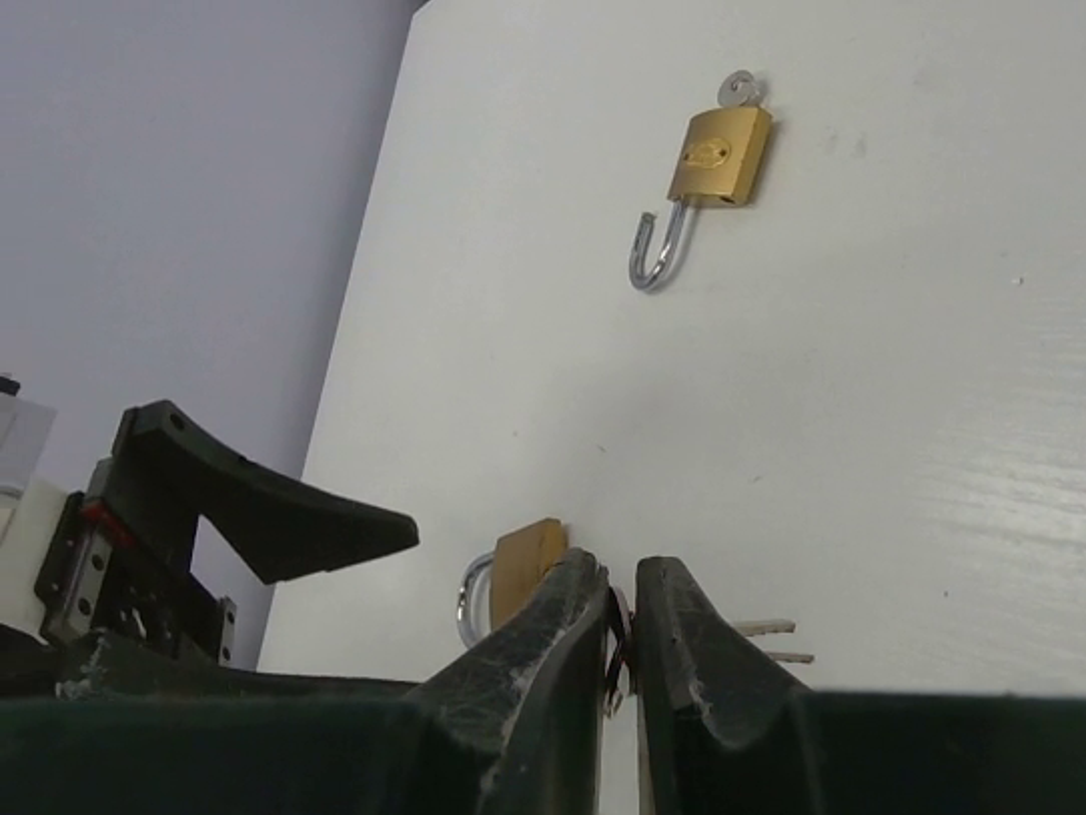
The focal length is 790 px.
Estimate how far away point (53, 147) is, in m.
0.669
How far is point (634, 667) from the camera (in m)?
0.124
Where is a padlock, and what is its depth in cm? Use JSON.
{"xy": [724, 147], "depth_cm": 34.2}
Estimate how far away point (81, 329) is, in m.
0.697
